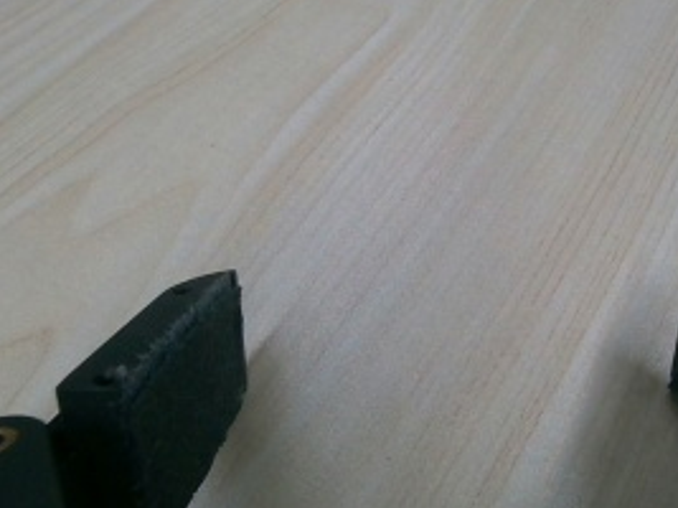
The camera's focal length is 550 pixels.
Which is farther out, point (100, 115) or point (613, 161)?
point (100, 115)
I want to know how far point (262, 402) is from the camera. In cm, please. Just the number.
10.3
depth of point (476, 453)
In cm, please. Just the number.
9.4
